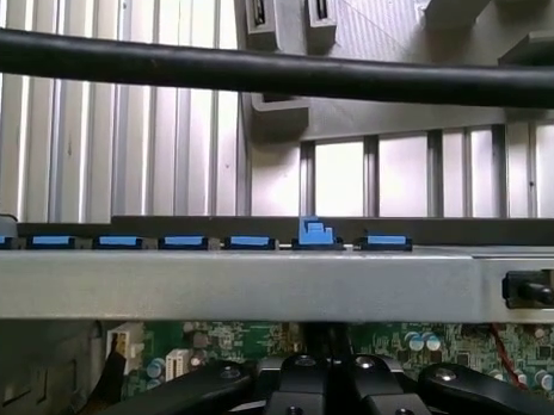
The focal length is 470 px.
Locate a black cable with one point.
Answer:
(265,70)

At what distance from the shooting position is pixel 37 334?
7.90 inches

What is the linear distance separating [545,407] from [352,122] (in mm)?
218

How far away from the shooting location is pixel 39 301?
0.119 metres

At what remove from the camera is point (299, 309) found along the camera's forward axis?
11.6 centimetres

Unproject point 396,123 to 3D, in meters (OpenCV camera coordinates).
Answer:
(0.074, -0.052, 0.288)

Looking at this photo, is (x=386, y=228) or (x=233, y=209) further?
(x=233, y=209)

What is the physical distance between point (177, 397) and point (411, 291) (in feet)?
0.196

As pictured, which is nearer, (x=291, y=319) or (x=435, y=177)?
(x=291, y=319)

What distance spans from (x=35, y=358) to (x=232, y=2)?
0.232 meters

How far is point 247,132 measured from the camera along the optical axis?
0.968ft

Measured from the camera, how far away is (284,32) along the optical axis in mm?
290

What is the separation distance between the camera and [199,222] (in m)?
0.278

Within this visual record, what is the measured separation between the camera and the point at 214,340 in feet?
0.883

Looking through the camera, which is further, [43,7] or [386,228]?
[43,7]

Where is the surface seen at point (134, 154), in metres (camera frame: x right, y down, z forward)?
(-0.089, -0.033, 0.297)

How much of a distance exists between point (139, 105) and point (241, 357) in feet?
0.550

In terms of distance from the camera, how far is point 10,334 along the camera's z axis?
0.180 m
